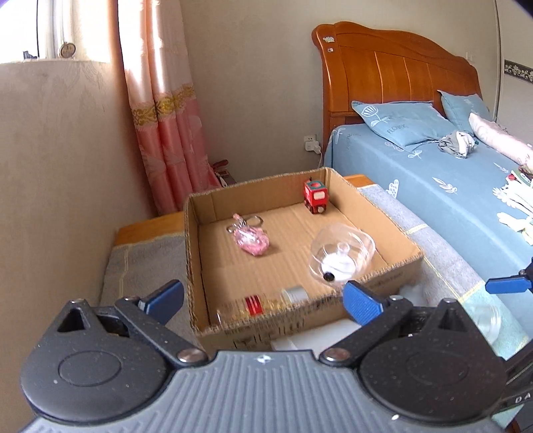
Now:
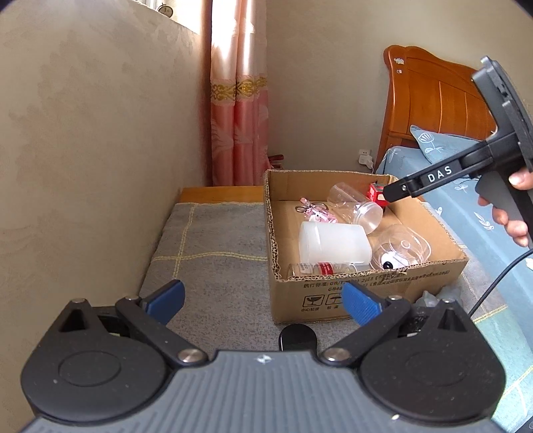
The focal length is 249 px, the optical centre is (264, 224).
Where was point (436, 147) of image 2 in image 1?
[381, 118]
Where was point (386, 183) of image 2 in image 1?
[323, 177]
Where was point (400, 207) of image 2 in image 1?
[341, 200]
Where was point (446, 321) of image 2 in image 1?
on the gripper
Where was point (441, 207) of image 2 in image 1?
[396, 179]
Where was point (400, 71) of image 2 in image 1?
[331, 49]
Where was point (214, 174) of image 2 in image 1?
[156, 199]
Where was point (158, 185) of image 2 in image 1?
[86, 237]
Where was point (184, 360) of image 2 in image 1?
on the gripper
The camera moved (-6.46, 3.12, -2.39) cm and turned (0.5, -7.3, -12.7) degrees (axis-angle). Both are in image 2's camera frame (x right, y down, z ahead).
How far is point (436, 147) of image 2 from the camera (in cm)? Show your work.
In image 1: (381, 118)
Lens distortion: too large to triangulate
Depth ≈ 104.6 cm
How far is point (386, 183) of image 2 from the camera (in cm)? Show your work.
In image 1: (323, 177)
Lens distortion: too large to triangulate
Depth ≈ 44.3 cm
